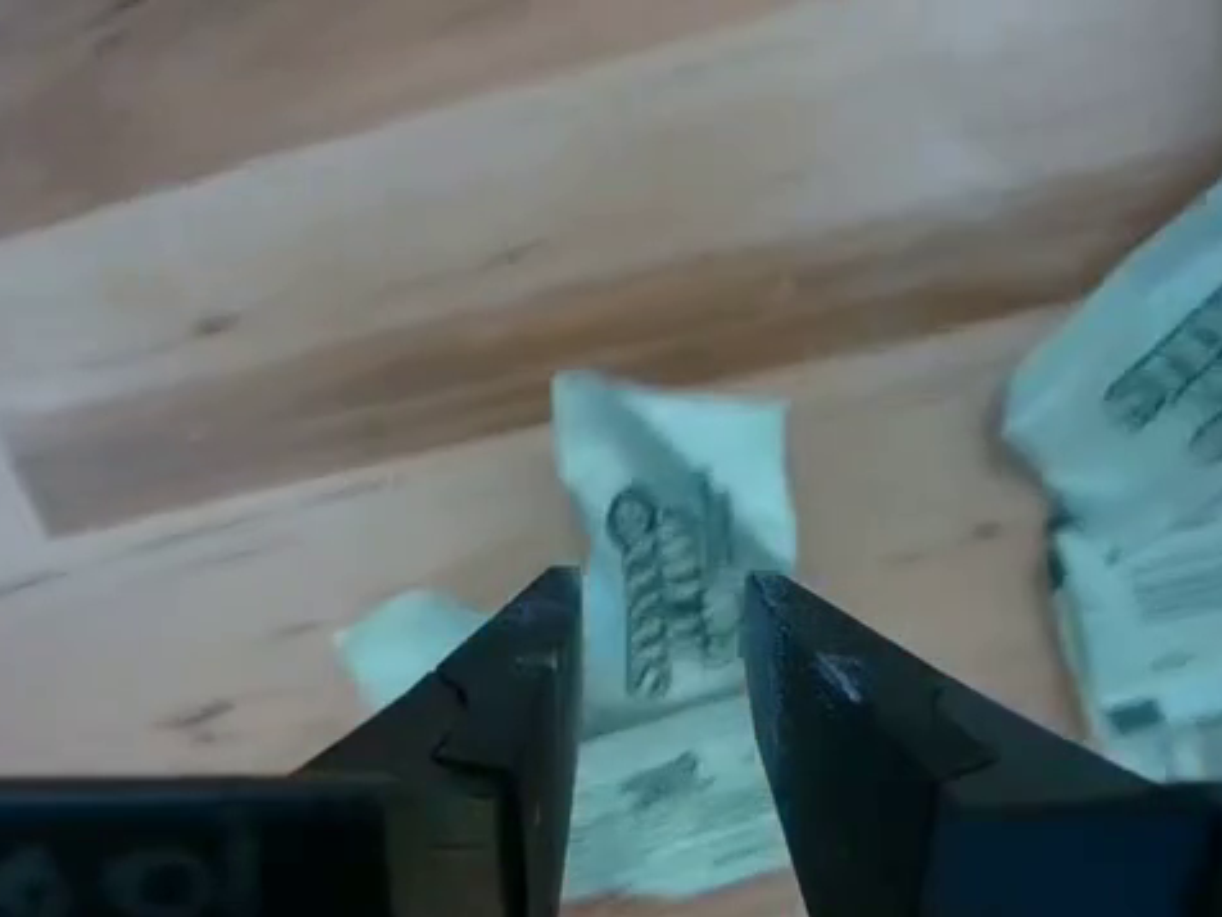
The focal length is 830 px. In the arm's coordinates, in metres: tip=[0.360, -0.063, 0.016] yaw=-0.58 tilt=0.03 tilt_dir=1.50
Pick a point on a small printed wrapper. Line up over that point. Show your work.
Small printed wrapper: at (673, 604)
Spot straight below the gripper: (670, 584)
Error right in the picture ≈ 0.001 m
Error up in the picture ≈ -0.004 m
Picture right, in the arm's axes = (cos(yaw), sin(yaw)) = (cos(-0.58), sin(-0.58)) = (0.836, -0.548)
Picture up, in the arm's axes = (-sin(yaw), cos(yaw)) = (0.548, 0.836)
Move = error right * picture right + error up * picture up = 0.001 * (0.836, -0.548) + (-0.004) * (0.548, 0.836) = (-0.001, -0.004) m
New position = tip + move = (0.360, -0.063) + (-0.001, -0.004) = (0.359, -0.067) m
Length of the move = sqrt((-0.001)^2 + (-0.004)^2) = 0.004 m
Lined up already (within 0.02 m)? 0.004 < 0.02, so yes
